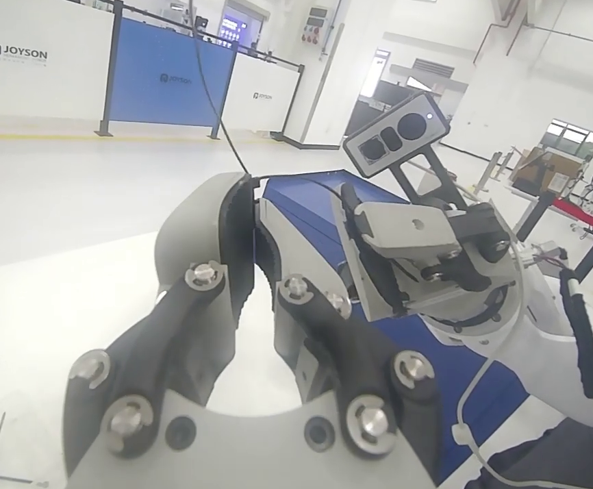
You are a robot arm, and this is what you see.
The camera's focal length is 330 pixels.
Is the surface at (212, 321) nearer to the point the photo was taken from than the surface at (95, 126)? yes
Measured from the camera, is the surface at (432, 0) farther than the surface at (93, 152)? yes
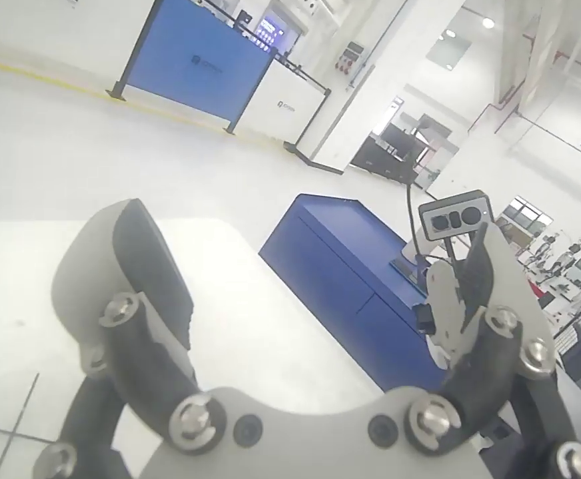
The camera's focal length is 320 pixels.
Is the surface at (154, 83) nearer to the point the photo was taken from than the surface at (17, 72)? no
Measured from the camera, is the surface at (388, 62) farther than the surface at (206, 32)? yes
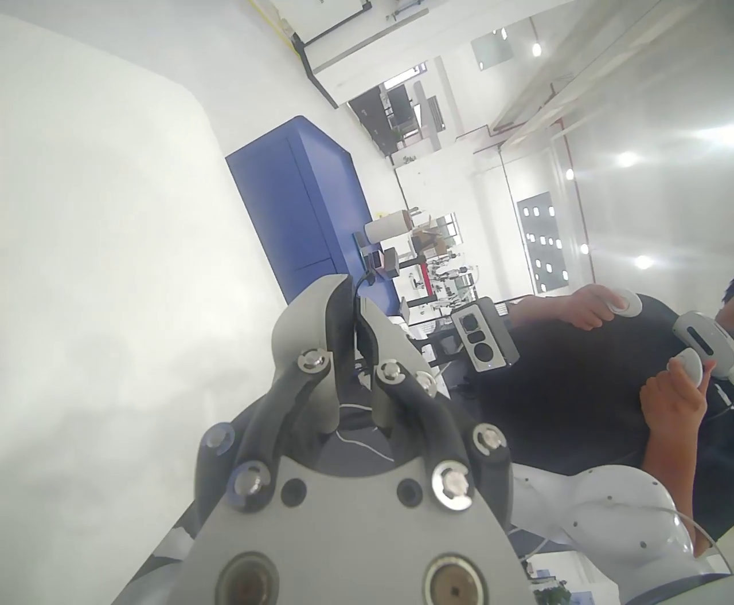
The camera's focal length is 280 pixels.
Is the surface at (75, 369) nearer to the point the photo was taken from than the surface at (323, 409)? no
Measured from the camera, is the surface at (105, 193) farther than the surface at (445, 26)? no
